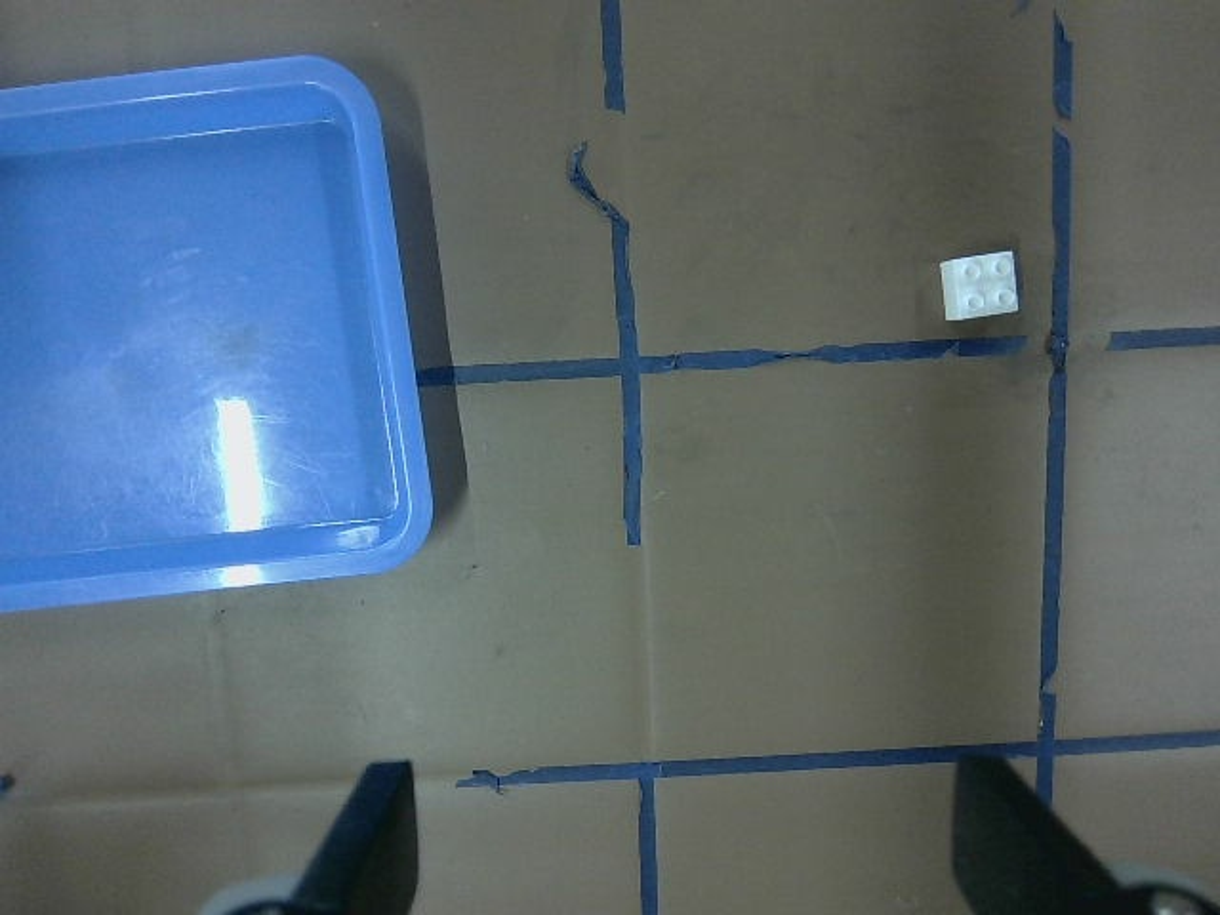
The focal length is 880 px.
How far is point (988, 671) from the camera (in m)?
0.516
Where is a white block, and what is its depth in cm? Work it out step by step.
Location: (980, 281)
Edges: (944, 289), (1014, 282)
Size in the image = √((1014 − 944)² + (289 − 282)²) = 70 px
Real size ≈ 3.5 cm
Depth = focal length × real size / size in the image = 880 × 3.5 / 70 = 44.0 cm
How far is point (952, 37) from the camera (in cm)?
46.2
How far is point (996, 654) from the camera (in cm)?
51.4
